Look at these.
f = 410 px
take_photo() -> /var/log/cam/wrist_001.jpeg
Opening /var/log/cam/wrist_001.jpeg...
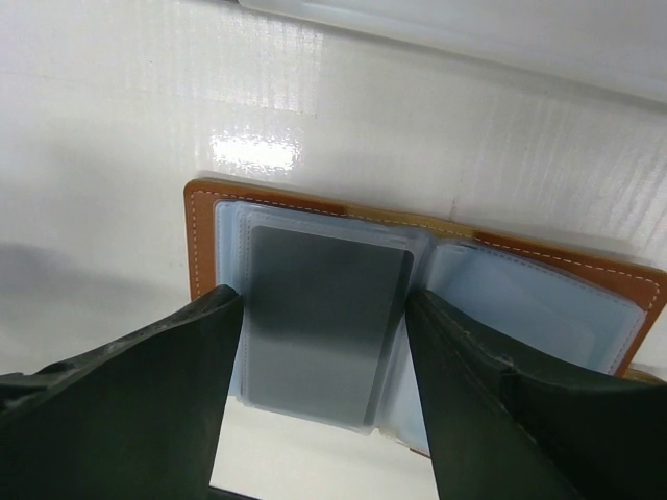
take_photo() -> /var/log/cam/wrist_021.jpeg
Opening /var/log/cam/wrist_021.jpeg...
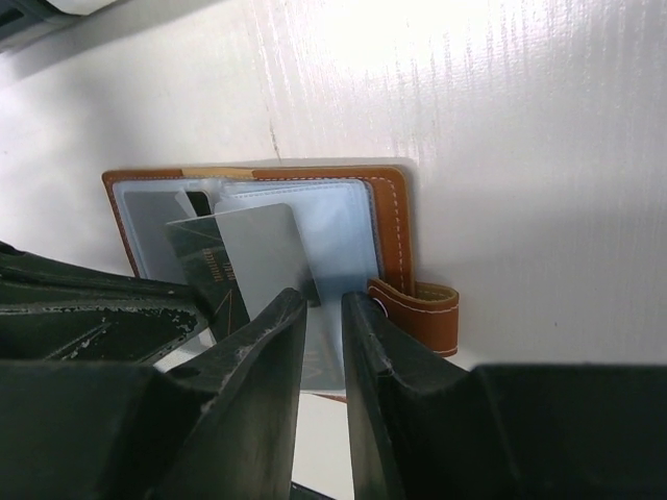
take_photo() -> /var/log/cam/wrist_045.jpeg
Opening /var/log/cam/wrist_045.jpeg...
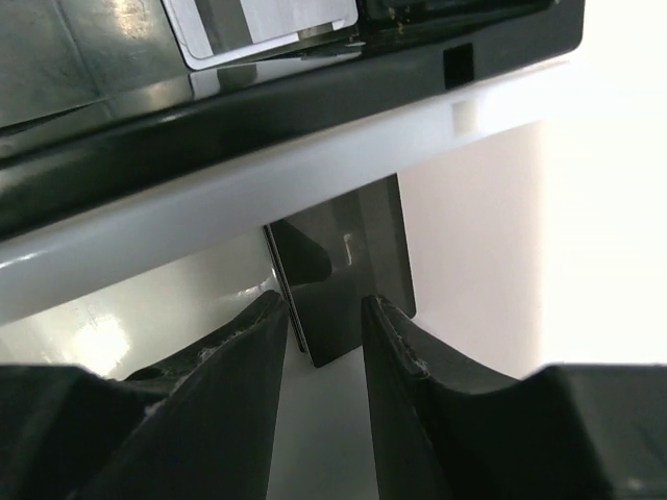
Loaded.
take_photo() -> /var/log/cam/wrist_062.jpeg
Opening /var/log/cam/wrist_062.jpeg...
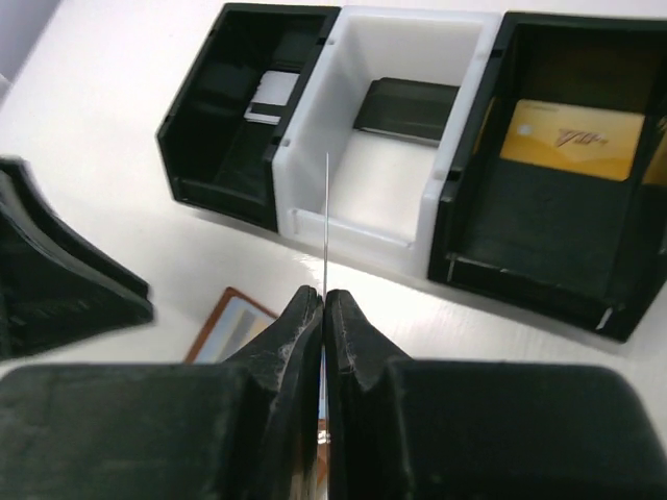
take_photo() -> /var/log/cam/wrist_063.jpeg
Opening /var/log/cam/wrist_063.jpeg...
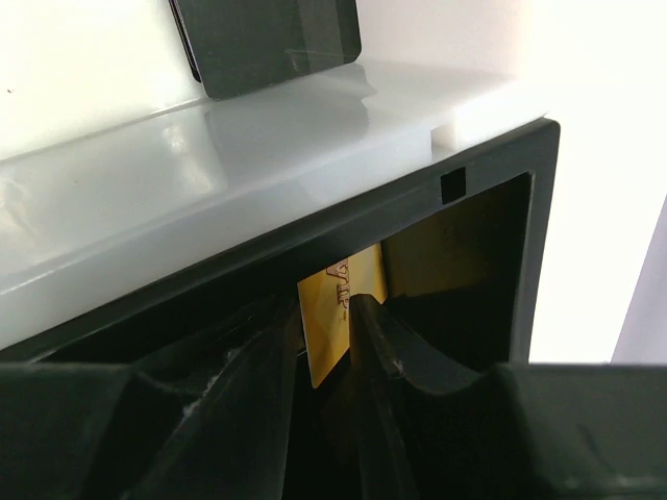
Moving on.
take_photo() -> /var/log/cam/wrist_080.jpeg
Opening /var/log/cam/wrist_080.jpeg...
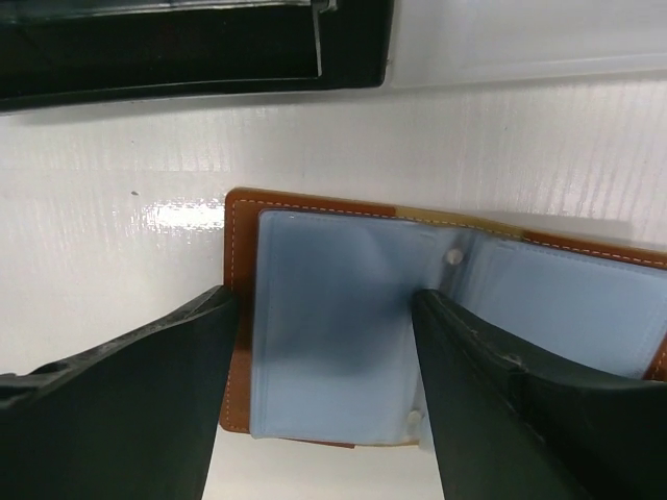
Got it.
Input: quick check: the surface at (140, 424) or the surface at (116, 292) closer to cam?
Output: The surface at (140, 424) sits closer.
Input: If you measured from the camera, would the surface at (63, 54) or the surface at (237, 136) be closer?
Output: The surface at (63, 54) is closest.
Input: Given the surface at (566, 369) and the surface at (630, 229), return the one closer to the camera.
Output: It's the surface at (566, 369).
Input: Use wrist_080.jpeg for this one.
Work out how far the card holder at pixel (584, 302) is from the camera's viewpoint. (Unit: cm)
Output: Estimated at 14.0 centimetres.
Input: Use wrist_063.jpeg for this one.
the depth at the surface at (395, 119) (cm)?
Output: It's 8.4 centimetres away.
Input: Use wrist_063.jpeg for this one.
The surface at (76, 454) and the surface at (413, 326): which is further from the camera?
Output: The farther one is the surface at (413, 326).
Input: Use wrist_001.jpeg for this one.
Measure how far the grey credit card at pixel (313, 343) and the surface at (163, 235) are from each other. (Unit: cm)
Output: Straight line: 7.4 centimetres.
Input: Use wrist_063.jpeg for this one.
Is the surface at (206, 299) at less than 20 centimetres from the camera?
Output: Yes.
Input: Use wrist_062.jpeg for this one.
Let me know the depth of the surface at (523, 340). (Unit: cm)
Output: Roughly 27.6 centimetres from the viewpoint.
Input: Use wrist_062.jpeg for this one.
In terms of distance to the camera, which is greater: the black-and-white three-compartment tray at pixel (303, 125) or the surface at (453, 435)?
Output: The black-and-white three-compartment tray at pixel (303, 125) is further.
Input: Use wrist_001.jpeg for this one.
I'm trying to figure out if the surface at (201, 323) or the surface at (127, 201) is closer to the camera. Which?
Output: The surface at (201, 323) sits closer.
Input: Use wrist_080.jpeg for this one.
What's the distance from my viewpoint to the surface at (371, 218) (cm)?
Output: Roughly 13.9 centimetres.
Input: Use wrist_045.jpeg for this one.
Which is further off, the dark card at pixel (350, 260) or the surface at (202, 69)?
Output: The dark card at pixel (350, 260) is further.
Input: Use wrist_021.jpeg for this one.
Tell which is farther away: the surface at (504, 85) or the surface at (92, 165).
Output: The surface at (92, 165) is the more distant one.
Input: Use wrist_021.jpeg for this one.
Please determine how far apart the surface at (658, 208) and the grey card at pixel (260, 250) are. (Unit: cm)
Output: My estimate is 12.1 centimetres.
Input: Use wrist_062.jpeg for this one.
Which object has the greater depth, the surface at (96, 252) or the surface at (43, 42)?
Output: The surface at (43, 42) is the farther one.
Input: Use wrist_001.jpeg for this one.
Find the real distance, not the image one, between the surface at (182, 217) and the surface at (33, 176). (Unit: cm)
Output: It comes to 6.5 centimetres.
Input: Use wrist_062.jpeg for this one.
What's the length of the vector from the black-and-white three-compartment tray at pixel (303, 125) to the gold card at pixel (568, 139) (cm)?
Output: Best guess: 19.5 centimetres.
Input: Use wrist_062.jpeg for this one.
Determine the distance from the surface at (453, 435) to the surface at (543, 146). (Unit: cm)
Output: ~32.4 centimetres
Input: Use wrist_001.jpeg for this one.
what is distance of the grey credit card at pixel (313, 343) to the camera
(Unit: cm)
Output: 15.4 centimetres, roughly.
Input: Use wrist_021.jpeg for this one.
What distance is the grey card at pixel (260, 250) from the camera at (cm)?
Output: I'd estimate 15.5 centimetres.
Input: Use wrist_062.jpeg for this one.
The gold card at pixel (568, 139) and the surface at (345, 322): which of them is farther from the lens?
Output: The gold card at pixel (568, 139) is the more distant one.
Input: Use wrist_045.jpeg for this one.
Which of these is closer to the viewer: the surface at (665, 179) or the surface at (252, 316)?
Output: That's the surface at (252, 316).
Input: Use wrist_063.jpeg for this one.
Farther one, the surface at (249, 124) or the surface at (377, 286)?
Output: The farther one is the surface at (377, 286).
